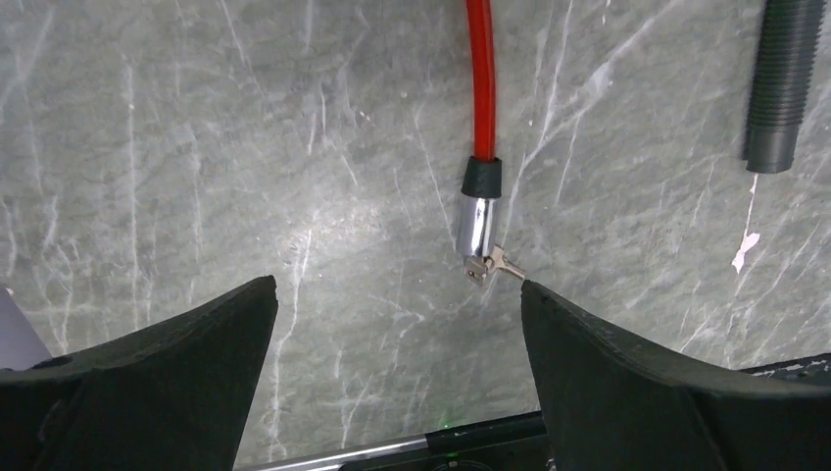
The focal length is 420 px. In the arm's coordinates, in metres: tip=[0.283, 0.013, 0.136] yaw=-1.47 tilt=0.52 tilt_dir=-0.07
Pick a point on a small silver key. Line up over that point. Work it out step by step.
Small silver key: pixel (506, 263)
Spot straight below the gripper: (386, 191)
Offset right in the image ≈ 0.083 m
Offset up in the image ≈ -0.055 m
Image right, in the arm's axes = (cos(yaw), sin(yaw)) = (cos(-1.47), sin(-1.47)) = (0.101, -0.995)
Image up, in the arm's axes = (-sin(yaw), cos(yaw)) = (0.995, 0.101)
Move = offset right × image right + offset up × image up = 0.083 × (0.101, -0.995) + (-0.055) × (0.995, 0.101) = (-0.046, -0.088) m
New position = tip + move = (0.283, 0.013) + (-0.046, -0.088) = (0.237, -0.075) m
Length of the move = √((-0.046)² + (-0.088)²) = 0.099 m
Lined up to begin with (within 0.02 m)? 0.099 ≥ 0.02, so no
